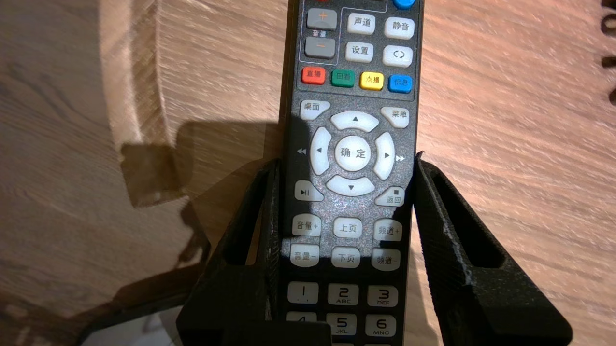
[INFO] the surface at [501, 226] depth: 14 cm
[INFO] the surface at [217, 157] depth estimate: 12 cm
[INFO] the surface at [132, 232] distance from lens: 12 cm
[INFO] the surface at [239, 178] distance to camera: 12 cm
